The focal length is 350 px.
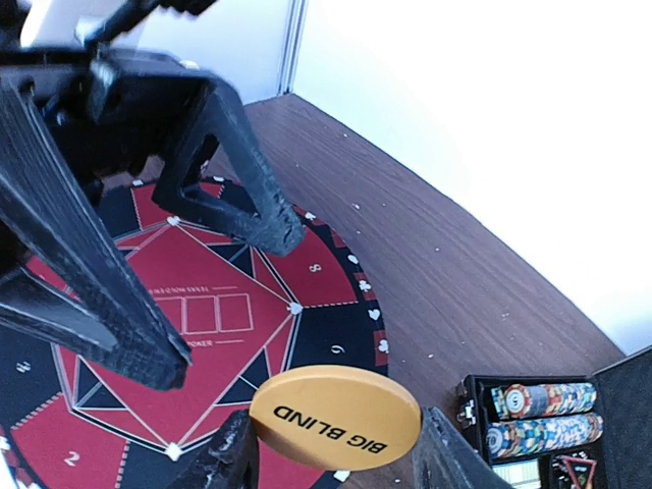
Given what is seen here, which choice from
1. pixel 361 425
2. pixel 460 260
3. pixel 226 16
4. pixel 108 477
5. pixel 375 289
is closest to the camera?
pixel 361 425

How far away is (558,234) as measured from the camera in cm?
48.5

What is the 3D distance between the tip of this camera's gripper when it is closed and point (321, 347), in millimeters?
272

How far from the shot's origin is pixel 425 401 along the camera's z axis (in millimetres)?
339

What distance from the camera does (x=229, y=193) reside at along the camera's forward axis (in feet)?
1.597

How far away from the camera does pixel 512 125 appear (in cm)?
47.4

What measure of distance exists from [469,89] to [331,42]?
31.8cm

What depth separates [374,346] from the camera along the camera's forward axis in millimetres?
370

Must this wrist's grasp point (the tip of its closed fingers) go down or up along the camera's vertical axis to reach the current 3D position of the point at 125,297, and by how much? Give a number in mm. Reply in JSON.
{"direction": "up", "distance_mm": 43}

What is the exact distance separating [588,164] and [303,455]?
21.05 inches

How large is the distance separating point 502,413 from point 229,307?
319 millimetres

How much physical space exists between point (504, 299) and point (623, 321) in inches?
9.87

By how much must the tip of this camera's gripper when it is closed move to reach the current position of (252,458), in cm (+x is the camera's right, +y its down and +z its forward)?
(-2.5, 0.9, -0.5)

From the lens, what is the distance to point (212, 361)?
0.319 meters

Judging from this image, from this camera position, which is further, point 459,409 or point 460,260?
point 460,260

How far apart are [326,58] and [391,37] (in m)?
0.173

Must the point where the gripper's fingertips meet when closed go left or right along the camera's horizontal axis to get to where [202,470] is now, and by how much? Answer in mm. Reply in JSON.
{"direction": "left", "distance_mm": 30}

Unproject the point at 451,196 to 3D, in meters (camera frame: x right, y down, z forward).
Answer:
(0.221, -0.084, 0.608)

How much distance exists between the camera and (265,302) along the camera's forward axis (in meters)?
0.381

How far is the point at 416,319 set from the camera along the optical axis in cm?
41.1

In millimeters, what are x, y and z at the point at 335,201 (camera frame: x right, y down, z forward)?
(6, -62, 526)

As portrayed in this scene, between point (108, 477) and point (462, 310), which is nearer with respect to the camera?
point (108, 477)

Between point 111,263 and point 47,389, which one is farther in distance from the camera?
point 47,389

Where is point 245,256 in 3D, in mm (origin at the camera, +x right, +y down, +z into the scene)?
(-106, 18, 417)

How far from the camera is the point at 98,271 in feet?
0.196

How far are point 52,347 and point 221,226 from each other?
30.3cm

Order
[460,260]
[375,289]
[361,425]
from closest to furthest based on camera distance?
[361,425] < [375,289] < [460,260]
